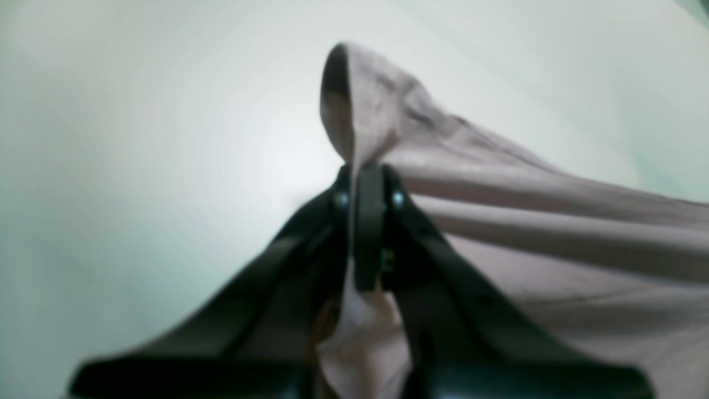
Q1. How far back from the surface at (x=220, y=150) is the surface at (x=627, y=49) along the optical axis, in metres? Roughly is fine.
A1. About 0.12 m

